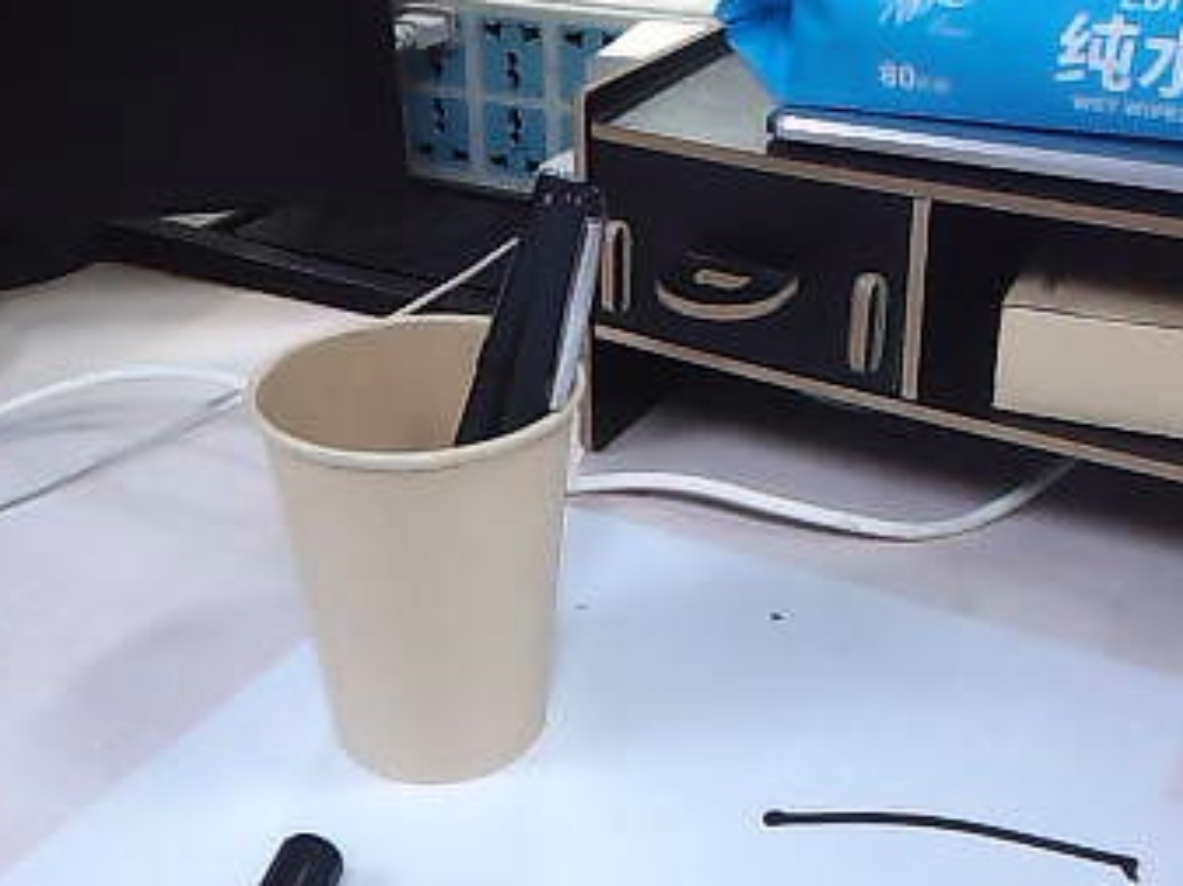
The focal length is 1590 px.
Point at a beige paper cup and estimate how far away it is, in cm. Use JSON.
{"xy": [425, 544], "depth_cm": 33.8}
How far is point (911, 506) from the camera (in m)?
0.483
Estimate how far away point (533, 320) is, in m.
0.332
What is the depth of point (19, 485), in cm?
51.5
